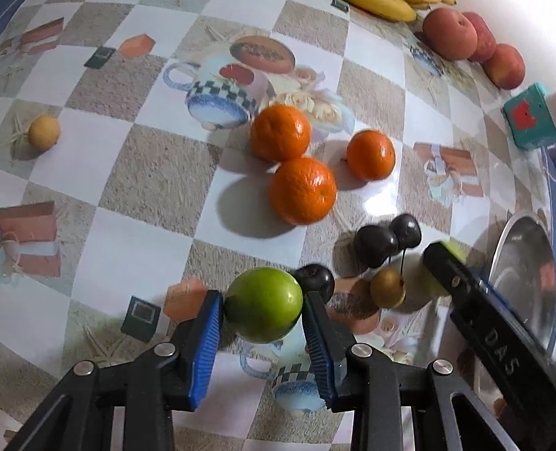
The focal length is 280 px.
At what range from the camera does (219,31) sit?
0.186 meters

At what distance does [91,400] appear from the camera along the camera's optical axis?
0.046 meters

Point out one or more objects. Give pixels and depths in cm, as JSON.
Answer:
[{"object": "small yellow fruit", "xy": [43, 131], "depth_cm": 12.4}, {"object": "small brown fruit", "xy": [387, 289], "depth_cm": 16.4}, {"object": "round green fruit", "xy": [264, 304], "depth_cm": 10.1}]

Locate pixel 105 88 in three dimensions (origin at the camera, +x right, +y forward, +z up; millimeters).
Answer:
(-126, 157, 103)

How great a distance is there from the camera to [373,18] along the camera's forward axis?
0.235 meters

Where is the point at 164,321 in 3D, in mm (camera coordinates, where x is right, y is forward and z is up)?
(-66, 146, -57)

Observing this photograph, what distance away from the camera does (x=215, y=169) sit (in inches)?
6.66

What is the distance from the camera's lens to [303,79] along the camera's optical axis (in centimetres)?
19.6

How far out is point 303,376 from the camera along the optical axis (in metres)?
0.160

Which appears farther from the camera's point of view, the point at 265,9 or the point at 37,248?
the point at 265,9

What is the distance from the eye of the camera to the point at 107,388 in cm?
5.4

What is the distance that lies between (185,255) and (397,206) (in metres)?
0.156

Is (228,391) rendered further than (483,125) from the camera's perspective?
No

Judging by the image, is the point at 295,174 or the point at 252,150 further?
the point at 252,150

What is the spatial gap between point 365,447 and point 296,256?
0.136m

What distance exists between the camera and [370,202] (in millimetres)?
193

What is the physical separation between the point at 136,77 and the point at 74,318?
0.174 metres

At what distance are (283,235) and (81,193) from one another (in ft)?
0.442
